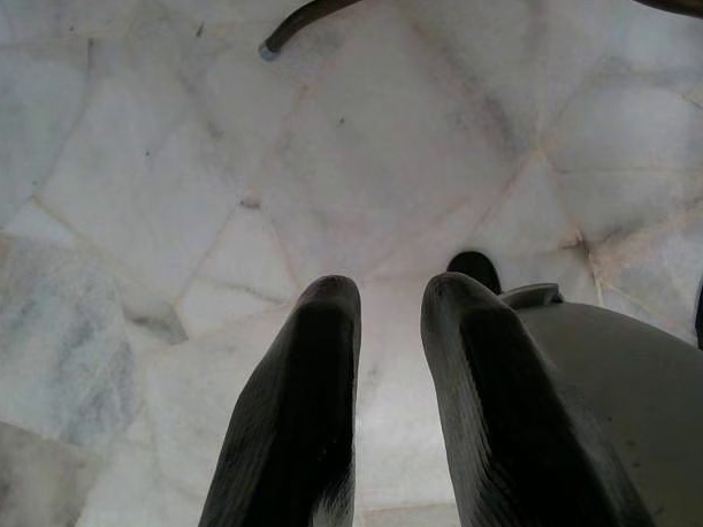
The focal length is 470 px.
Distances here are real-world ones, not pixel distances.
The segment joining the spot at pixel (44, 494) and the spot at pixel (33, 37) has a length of eighty-one centimetres.
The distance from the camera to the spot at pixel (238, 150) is seventy-two centimetres.
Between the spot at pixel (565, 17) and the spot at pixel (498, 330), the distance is seventy centimetres.
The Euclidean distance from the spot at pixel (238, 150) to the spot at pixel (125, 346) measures thirty-seven centimetres.
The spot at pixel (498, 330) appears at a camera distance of seven centimetres.
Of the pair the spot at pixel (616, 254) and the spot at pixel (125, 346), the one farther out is the spot at pixel (125, 346).
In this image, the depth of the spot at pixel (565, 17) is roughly sixty-two centimetres.
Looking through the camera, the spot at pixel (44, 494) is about eighty-four centimetres away.
